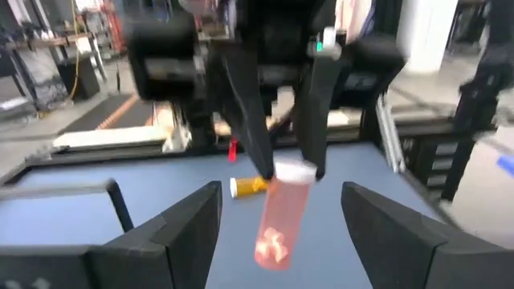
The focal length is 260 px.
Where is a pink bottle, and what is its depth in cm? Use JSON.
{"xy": [293, 180], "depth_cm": 13.6}
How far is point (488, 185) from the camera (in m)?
1.58
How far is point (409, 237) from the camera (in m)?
0.07
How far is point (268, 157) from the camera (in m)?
0.14
